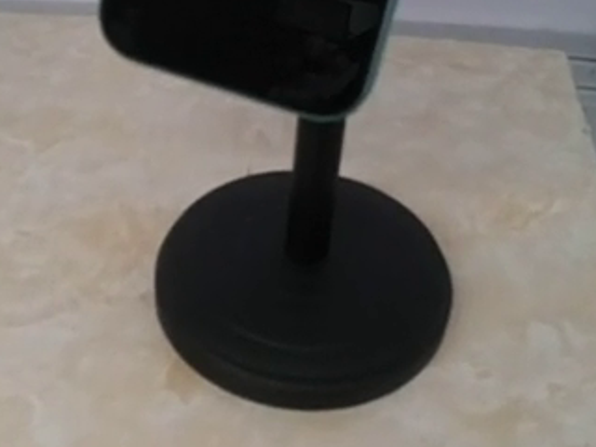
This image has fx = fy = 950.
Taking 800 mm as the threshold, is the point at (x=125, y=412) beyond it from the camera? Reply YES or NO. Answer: NO
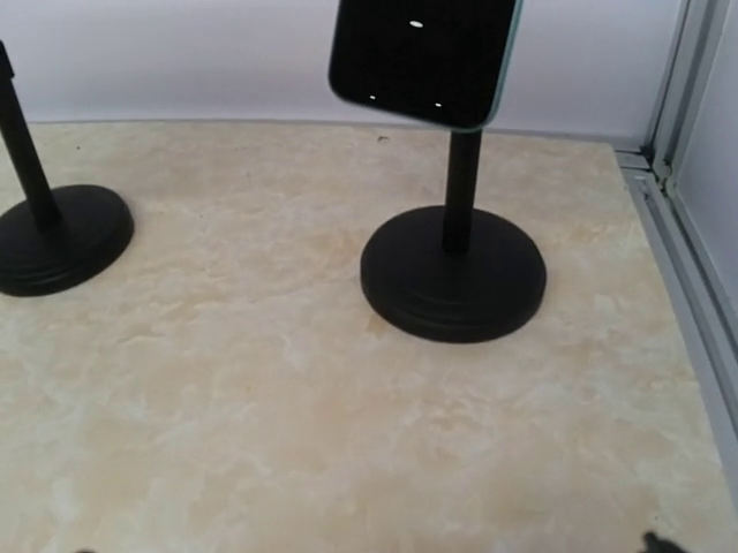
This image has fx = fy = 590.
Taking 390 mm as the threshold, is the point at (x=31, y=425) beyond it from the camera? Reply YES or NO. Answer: NO
